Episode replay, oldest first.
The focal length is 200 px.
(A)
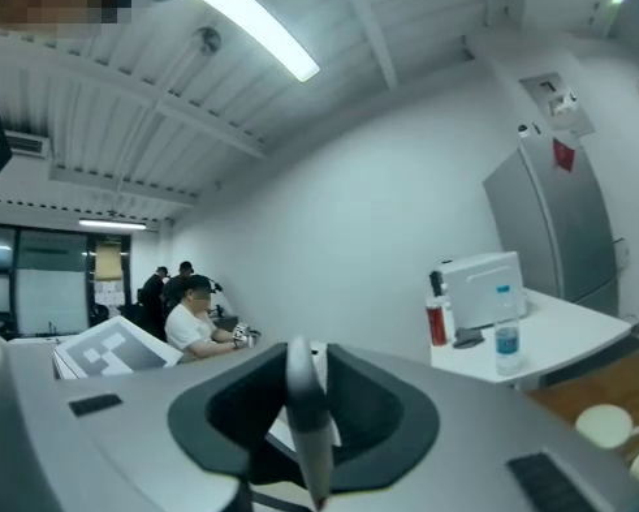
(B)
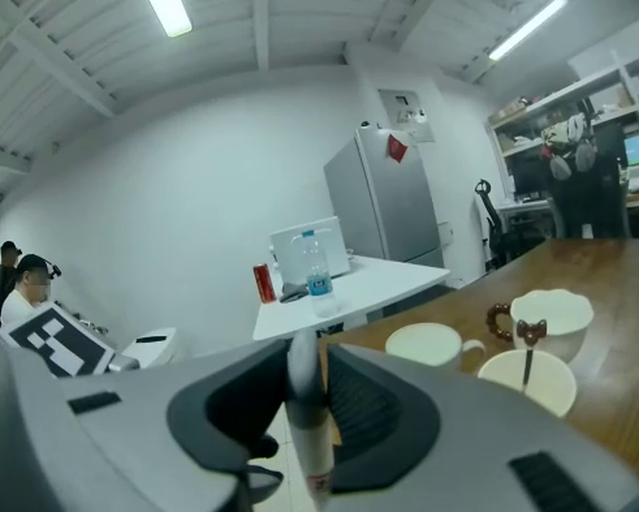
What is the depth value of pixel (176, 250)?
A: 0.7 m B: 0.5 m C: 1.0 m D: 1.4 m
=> D
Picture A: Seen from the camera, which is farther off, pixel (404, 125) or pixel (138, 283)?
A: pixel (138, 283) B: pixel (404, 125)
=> A
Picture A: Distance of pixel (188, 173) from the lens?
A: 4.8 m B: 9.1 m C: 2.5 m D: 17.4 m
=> C
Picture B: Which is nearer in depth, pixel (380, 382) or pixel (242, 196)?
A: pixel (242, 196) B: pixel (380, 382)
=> B
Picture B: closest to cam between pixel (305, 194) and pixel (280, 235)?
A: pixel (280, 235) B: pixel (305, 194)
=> A
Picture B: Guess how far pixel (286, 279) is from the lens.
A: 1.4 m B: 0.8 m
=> B
